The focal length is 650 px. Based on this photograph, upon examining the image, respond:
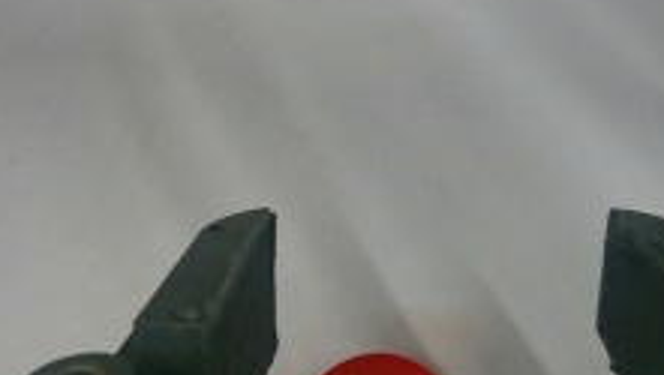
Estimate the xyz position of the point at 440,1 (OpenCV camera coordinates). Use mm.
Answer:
(29, -50, 175)

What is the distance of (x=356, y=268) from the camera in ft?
0.452

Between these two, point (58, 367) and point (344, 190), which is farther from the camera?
point (344, 190)

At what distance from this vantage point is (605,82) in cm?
15.1

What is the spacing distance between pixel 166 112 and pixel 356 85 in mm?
49

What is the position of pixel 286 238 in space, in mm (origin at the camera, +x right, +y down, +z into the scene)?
(-10, 11, 145)

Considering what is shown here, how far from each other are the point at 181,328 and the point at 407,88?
0.348 feet

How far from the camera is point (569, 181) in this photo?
0.455ft

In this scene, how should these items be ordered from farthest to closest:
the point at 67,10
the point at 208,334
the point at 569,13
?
1. the point at 67,10
2. the point at 569,13
3. the point at 208,334

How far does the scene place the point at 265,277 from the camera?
0.090 meters

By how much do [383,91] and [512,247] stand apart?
53 millimetres

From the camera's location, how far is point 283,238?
0.477ft

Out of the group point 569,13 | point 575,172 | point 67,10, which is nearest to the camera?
point 575,172

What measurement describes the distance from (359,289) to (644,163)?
6.8 centimetres

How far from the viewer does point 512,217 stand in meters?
0.137

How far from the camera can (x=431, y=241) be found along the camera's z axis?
137 mm

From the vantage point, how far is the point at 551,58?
15.7cm

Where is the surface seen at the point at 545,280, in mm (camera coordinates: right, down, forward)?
(43, 19, 127)

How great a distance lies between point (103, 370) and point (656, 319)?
6.5cm

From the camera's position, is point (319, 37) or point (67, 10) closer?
point (319, 37)

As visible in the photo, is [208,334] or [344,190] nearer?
[208,334]

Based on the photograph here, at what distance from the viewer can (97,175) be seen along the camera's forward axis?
164mm

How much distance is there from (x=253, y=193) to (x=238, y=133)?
19 millimetres
